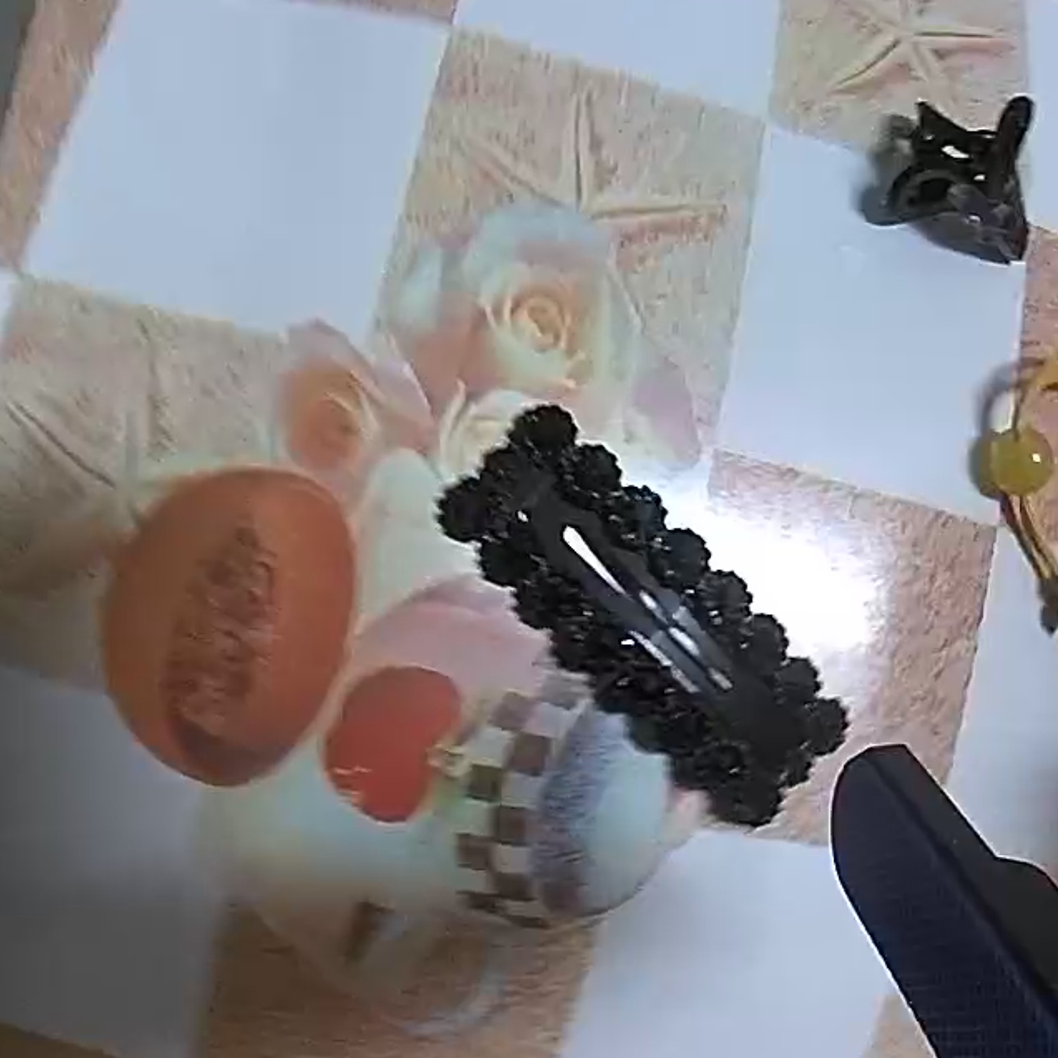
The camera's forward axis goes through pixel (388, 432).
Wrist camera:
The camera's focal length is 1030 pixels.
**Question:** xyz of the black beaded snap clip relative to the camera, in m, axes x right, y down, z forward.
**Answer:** 0.038, 0.026, 0.165

